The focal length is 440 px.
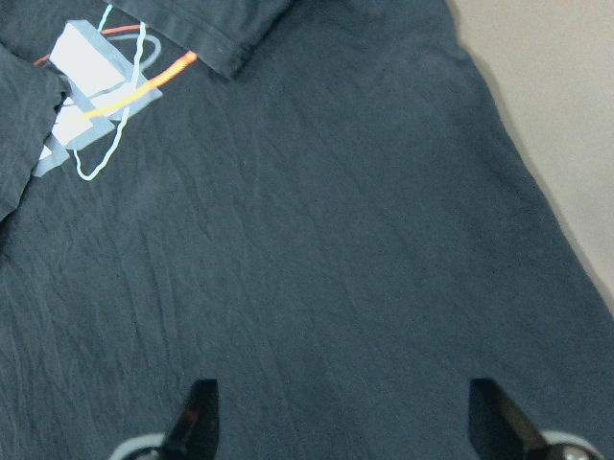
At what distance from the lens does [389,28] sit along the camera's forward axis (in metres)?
0.303

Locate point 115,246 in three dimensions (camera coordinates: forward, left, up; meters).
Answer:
(0.356, 0.155, -0.015)

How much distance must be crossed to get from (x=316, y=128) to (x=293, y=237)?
0.074m

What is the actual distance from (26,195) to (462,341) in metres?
0.390

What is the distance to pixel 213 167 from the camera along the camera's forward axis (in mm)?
320

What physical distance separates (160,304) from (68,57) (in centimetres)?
23.6

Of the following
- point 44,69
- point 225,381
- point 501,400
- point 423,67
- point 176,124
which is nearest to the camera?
point 501,400

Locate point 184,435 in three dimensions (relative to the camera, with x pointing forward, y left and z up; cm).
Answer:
(10.8, 3.0, -5.1)

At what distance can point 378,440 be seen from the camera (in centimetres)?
25.5

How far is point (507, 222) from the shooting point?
25.0 centimetres

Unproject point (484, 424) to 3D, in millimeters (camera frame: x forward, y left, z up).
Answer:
(126, -50, -56)

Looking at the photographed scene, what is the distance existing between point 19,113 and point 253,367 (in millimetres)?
322

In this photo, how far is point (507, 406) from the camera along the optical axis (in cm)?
11.9

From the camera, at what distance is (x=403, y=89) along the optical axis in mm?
286

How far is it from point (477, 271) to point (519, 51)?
147 mm

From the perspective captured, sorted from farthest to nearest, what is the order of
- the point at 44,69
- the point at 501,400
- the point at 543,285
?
1. the point at 44,69
2. the point at 543,285
3. the point at 501,400

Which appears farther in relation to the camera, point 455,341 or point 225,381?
point 225,381

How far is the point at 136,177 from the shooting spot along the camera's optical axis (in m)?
0.349

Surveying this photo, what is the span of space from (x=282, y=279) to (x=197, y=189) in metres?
0.095

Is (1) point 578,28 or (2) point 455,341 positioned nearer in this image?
(2) point 455,341

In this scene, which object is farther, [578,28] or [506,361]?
[578,28]

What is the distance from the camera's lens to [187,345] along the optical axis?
0.327 metres

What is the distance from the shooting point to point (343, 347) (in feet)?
0.879
